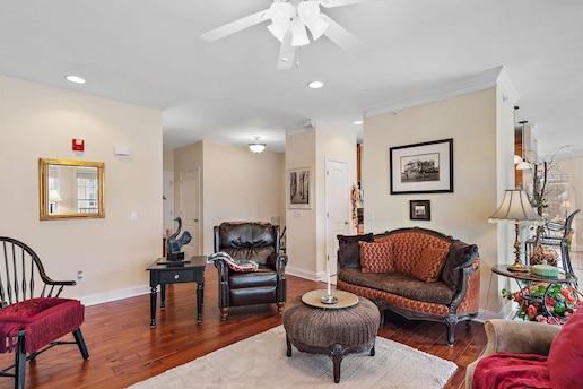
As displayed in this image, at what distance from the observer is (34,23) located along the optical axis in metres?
2.52

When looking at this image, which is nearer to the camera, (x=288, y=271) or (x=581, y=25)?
(x=581, y=25)

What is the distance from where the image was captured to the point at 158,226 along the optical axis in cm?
463

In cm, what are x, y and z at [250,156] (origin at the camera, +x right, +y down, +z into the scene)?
(-98, -91, 752)

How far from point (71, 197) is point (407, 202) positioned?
14.0ft

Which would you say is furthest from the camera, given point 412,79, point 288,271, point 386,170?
point 288,271

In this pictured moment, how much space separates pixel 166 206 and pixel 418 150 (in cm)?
622

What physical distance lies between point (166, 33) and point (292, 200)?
11.6 feet

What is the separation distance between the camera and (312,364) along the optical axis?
2.35 m

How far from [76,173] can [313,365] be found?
143 inches

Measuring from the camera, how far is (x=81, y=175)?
3.98 metres

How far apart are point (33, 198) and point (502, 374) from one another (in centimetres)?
464

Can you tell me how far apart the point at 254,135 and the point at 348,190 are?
2207mm

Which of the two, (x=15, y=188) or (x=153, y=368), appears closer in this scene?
(x=153, y=368)

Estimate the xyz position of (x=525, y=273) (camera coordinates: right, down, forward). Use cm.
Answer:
(218, 73, 273)

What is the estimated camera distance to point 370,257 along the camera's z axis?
3.58 metres

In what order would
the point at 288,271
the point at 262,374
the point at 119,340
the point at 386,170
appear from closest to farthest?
1. the point at 262,374
2. the point at 119,340
3. the point at 386,170
4. the point at 288,271

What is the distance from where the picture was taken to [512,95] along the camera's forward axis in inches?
147

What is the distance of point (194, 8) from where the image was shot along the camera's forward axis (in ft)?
7.53

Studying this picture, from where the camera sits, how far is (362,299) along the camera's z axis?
2.57 meters

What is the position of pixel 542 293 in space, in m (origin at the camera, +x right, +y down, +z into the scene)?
(2.16, 0.85, 2.52)

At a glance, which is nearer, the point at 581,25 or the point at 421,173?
the point at 581,25

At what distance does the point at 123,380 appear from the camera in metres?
2.23
